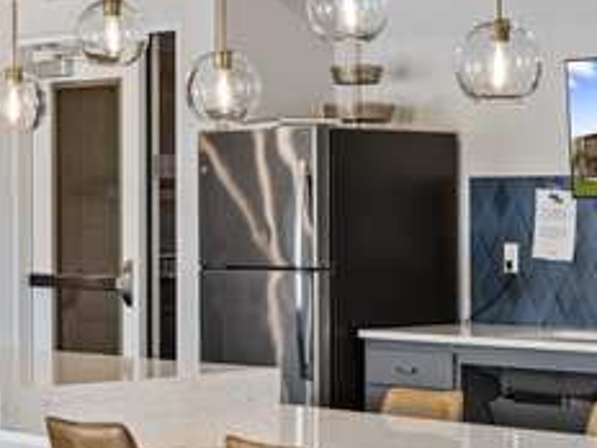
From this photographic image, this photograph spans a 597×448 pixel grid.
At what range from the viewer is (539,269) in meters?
8.03

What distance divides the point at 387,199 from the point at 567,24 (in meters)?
1.02

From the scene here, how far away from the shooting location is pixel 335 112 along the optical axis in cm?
874

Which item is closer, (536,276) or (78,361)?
(78,361)

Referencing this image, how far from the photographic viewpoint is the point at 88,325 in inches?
368

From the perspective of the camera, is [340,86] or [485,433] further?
[340,86]

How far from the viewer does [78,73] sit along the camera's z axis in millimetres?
9332

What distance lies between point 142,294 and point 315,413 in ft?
10.7

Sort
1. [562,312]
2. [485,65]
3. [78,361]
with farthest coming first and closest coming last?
[562,312], [78,361], [485,65]

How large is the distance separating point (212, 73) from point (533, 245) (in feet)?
8.38

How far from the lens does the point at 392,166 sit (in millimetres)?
8131

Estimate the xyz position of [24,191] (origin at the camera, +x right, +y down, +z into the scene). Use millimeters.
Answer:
(-1289, -151, 9569)

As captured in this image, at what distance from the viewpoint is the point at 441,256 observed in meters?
8.30

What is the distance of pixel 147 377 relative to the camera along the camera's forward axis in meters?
5.85

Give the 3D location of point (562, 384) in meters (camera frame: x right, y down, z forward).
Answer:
(0.96, 0.59, 7.21)

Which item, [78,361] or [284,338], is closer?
[78,361]

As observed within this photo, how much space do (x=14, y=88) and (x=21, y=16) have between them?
280 centimetres

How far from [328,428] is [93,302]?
4.07 metres

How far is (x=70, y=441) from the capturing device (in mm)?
5022

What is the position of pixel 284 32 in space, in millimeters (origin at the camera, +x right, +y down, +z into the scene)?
(-59, -824, 8607)

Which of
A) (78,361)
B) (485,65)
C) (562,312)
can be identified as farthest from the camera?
(562,312)

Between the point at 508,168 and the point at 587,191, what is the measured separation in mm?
531

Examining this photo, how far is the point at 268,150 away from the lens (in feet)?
26.6
